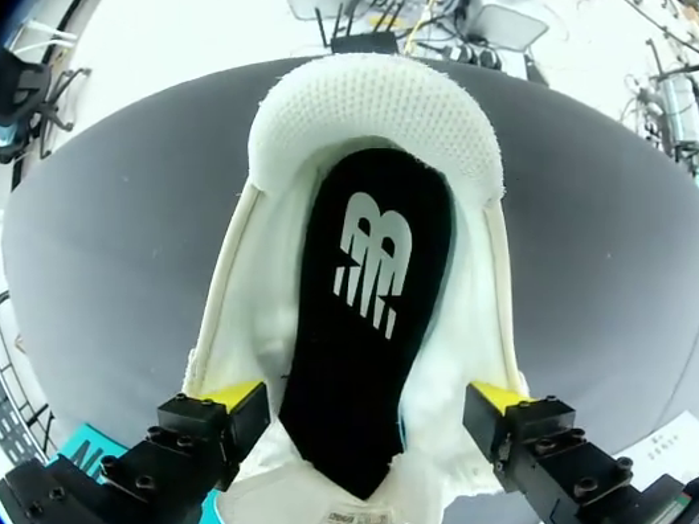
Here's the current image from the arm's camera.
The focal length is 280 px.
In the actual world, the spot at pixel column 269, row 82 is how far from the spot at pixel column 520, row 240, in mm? Looks like 180 mm.
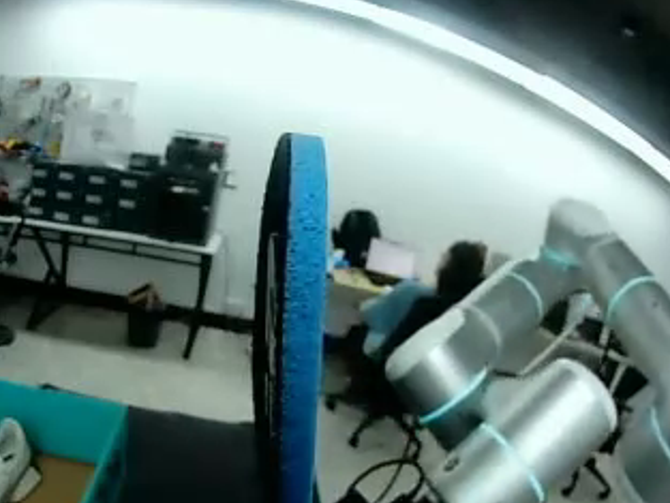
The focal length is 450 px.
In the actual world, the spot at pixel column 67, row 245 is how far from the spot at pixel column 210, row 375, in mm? Looks like 1535 mm.
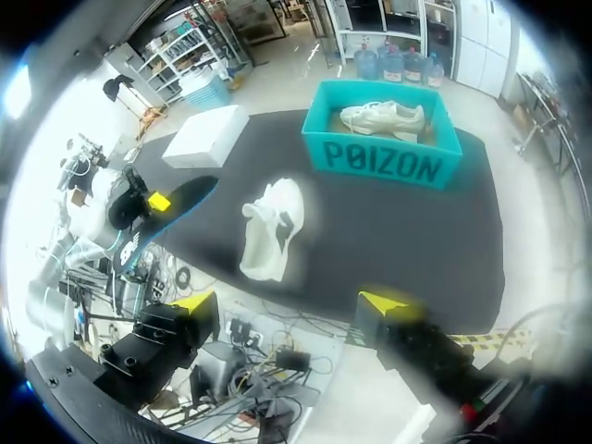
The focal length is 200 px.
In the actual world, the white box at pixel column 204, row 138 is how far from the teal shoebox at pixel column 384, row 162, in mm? Looks like 666 mm.
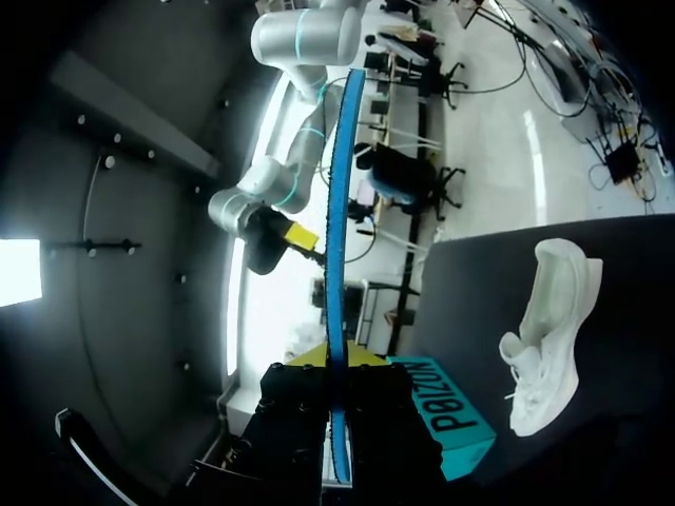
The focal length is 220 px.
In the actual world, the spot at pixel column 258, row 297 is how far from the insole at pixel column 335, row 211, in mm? Looks like 3381 mm.
